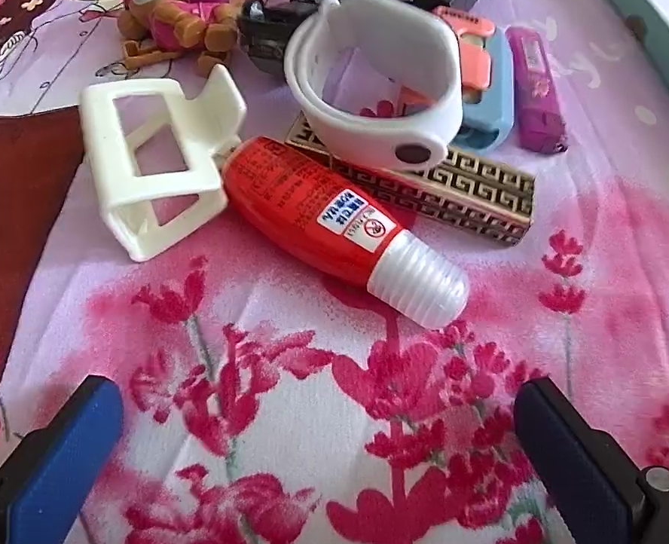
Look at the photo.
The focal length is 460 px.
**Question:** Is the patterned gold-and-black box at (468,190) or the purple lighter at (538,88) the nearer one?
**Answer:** patterned gold-and-black box

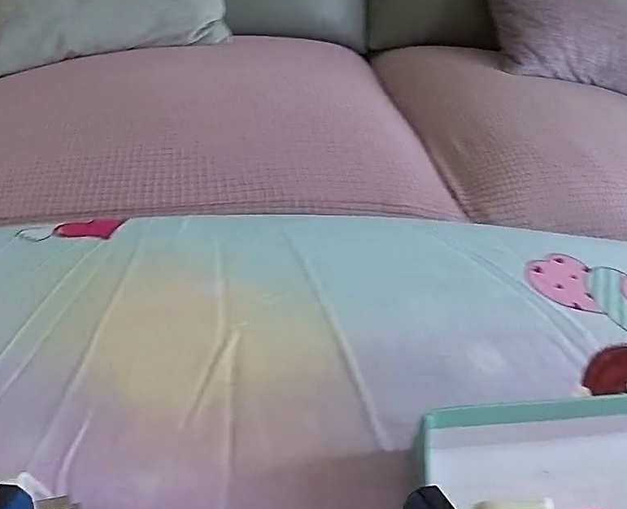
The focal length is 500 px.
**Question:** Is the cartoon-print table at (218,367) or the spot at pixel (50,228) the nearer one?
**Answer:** cartoon-print table at (218,367)

